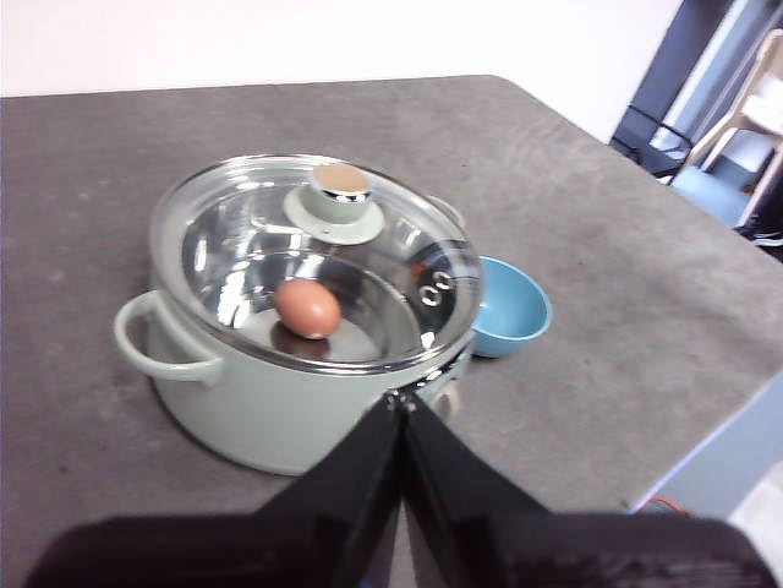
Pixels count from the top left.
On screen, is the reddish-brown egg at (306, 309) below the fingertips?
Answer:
no
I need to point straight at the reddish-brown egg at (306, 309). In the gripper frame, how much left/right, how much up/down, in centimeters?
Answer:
7 centimeters to the left; 9 centimeters down
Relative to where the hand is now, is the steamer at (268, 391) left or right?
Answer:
left
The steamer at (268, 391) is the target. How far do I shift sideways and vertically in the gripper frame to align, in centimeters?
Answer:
8 centimeters to the left; 10 centimeters down
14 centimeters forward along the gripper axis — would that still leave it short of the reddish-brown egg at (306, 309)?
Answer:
yes
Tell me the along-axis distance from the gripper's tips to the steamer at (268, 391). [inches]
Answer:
around 7 inches
